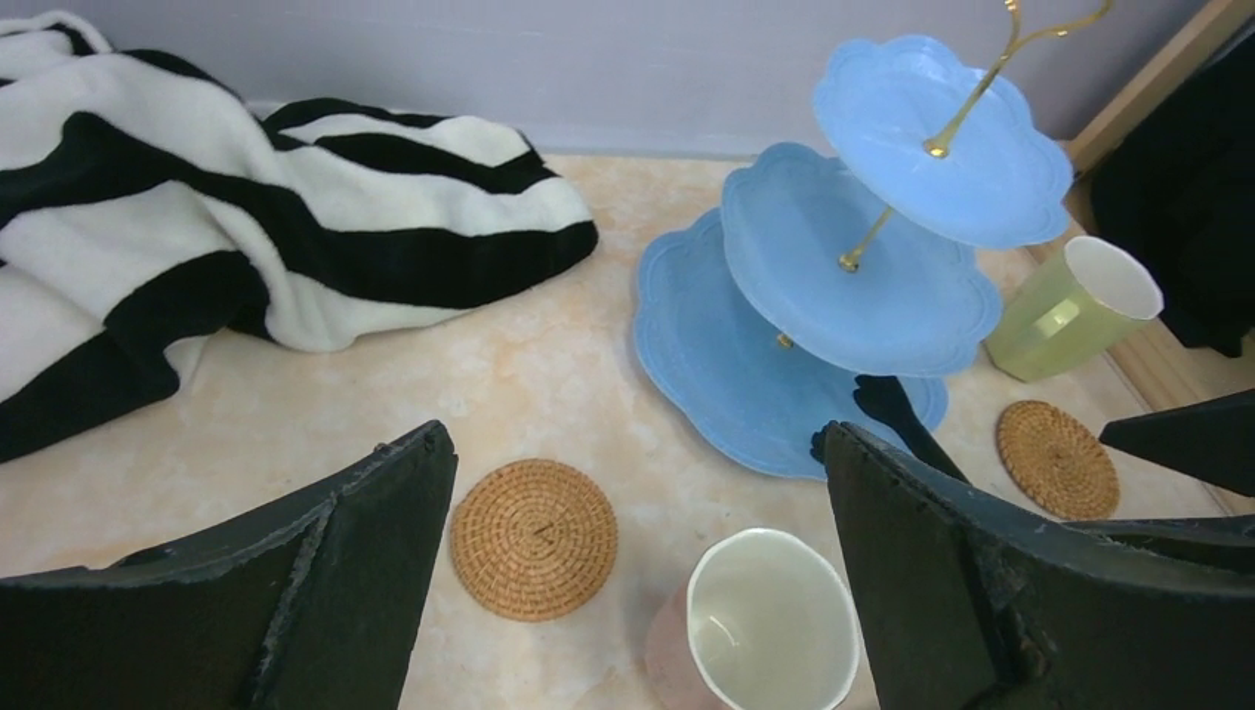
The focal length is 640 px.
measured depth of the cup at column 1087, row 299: 47.2 cm
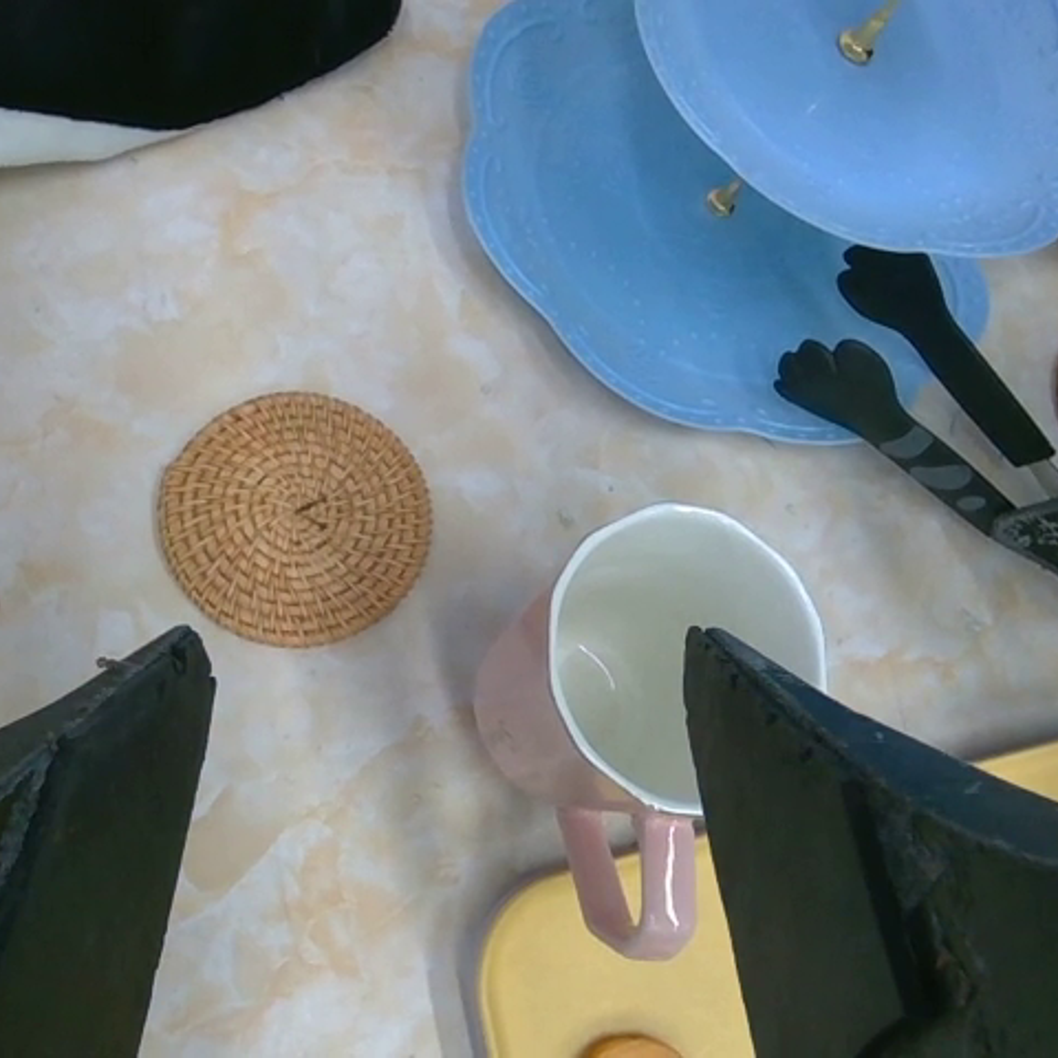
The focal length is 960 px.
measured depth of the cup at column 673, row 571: 29.0 cm
